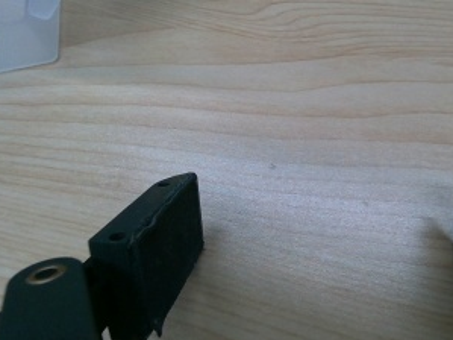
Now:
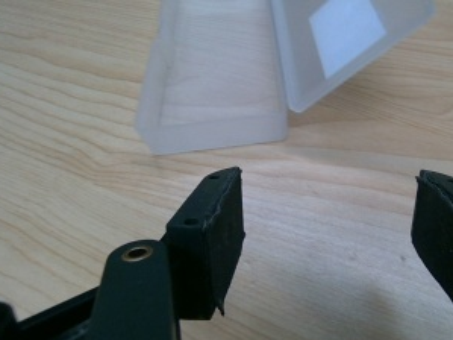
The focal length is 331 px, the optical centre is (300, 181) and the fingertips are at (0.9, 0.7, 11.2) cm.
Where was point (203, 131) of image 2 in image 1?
out of view
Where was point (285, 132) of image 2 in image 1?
[57, 53]
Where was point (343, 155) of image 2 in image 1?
[126, 72]
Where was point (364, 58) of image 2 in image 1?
out of view
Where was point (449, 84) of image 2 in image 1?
out of view
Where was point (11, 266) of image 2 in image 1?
out of view
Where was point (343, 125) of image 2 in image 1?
[132, 37]
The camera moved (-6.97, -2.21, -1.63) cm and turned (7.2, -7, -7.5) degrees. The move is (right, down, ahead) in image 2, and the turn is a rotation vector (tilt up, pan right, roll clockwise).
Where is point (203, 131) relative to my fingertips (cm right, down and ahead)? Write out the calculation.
Match in image 1: out of view, so can't triangulate
Estimated depth ~ 15.8 cm
Right of the camera = (x - centre x) * depth / focal length = (203 - 300) * 15.8 / 331 = -4.6 cm
Down from the camera = (y - centre y) * depth / focal length = (131 - 181) * 15.8 / 331 = -2.4 cm
Offset = (right, down, depth) - fingertips = (-4.6, -2.4, 15.8) - (0.9, 0.7, 11.2) = (-5.5, -3.1, 4.6) cm
Between the fingers? no
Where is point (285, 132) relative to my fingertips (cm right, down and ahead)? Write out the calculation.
Match in image 1: (57, 53)
Lens distortion: small
Corrected for the turn = (57, 53) rotated by (-7.2, 7, 7.5) degrees = (136, 82)
Shift in x = 136 - 285 = -149 px
Pixels from centre = 136 - 300 = -164 px
Depth = (focal length * move right - pixels from centre * move ahead) / shift = (331 * (-6.97) - (-164) * (-1.63)) / (-149) = (-2307.07 - 267.32) / (-149) = -2574.39 / (-149) = 17.3 cm
Right of the camera = (x - centre x) * depth / focal length = (285 - 300) * 17.3 / 331 = -0.8 cm
Down from the camera = (y - centre y) * depth / focal length = (132 - 181) * 17.3 / 331 = -2.6 cm
Offset = (right, down, depth) - fingertips = (-0.8, -2.6, 17.3) - (0.9, 0.7, 11.2) = (-1.7, -3.3, 6.1) cm
Between the fingers? no
